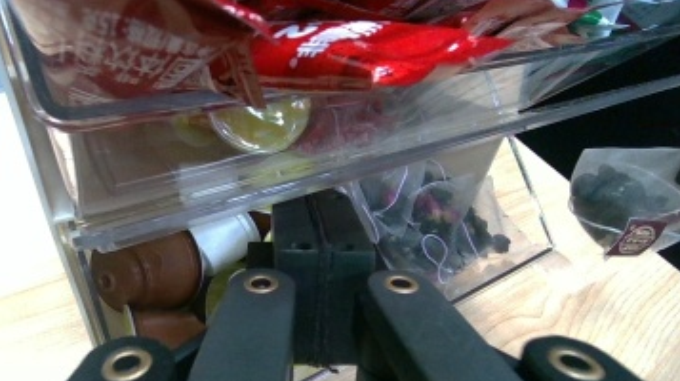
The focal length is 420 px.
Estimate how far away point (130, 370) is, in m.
0.059
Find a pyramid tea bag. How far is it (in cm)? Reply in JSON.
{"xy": [616, 193], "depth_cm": 17.9}
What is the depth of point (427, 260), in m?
0.257
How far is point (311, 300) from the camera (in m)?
0.091
